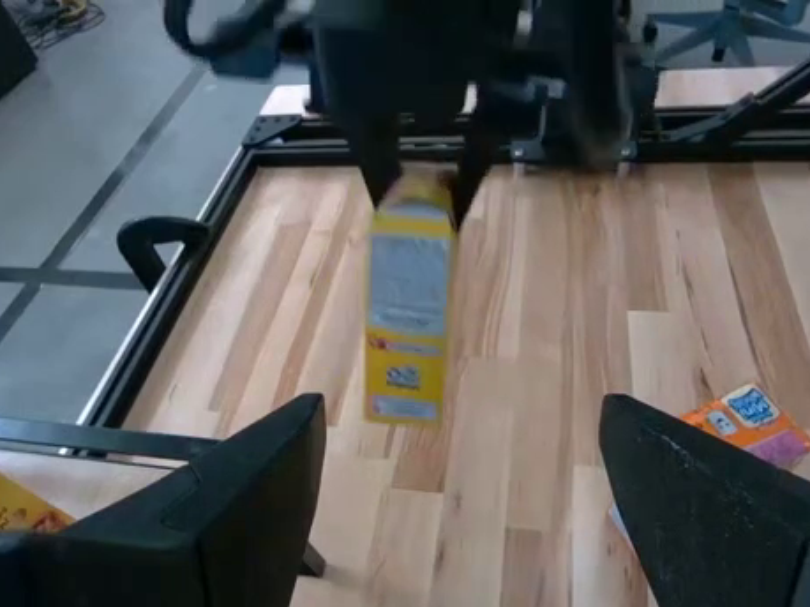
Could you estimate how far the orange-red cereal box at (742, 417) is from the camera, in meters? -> Its depth is about 0.277 m.
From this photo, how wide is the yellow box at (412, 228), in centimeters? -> Approximately 3.7 cm.
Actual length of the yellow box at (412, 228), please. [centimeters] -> close to 12.8 cm
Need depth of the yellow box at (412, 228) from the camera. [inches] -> Around 9.6 in.
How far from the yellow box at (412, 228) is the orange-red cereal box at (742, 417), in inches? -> Estimated: 7.3 in.
